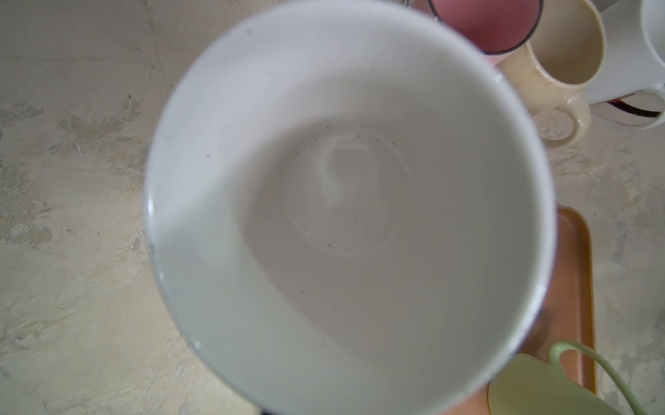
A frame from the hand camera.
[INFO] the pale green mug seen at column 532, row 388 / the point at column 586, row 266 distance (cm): 15.8
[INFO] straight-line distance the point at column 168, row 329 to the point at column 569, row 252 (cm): 45.6
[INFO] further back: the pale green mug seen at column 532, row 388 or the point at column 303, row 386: pale green mug seen at column 532, row 388
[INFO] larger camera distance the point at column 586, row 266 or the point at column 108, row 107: point at column 586, row 266
